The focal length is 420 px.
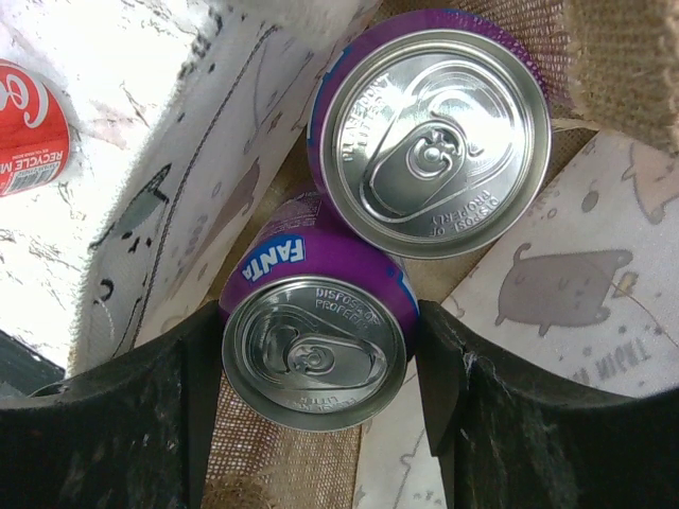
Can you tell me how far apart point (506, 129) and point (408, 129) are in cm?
2.2

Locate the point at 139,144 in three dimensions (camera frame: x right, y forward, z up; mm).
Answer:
(-108, 222, 60)

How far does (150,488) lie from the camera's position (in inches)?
3.18

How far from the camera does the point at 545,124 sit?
93 millimetres

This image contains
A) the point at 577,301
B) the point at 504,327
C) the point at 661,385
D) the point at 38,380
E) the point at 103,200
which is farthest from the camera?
the point at 38,380

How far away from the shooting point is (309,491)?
0.527 feet

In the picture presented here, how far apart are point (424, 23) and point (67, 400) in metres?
0.10

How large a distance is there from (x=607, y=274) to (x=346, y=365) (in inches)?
3.92

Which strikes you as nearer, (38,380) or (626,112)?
(626,112)

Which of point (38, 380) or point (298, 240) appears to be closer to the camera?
point (298, 240)

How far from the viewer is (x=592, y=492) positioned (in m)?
0.05

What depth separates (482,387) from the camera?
80 millimetres

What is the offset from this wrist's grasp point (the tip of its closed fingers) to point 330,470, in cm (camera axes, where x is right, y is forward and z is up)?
(0.2, 3.3, -7.6)

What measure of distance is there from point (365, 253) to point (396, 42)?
0.06 meters

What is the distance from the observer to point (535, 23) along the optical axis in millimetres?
87

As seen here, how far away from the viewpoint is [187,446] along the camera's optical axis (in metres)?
0.10

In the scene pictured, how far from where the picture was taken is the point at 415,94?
0.309ft

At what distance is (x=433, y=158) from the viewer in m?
0.10

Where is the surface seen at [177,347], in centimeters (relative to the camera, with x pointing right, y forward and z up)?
(-3.9, 9.9, -2.2)

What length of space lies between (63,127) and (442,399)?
0.22m

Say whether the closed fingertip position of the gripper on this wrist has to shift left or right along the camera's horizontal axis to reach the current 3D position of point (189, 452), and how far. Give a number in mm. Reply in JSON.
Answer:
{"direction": "left", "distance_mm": 31}

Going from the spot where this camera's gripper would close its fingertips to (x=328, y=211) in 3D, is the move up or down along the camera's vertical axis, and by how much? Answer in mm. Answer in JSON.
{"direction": "up", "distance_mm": 33}

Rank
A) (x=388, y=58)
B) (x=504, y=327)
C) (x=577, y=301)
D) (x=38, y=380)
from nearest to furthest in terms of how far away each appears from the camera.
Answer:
(x=388, y=58), (x=577, y=301), (x=504, y=327), (x=38, y=380)

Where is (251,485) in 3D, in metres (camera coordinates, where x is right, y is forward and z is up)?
(-0.029, 0.136, -0.075)

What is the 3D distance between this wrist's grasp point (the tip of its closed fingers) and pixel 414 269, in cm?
9.7

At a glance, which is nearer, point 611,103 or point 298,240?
point 611,103

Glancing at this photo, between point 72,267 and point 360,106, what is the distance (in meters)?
0.24
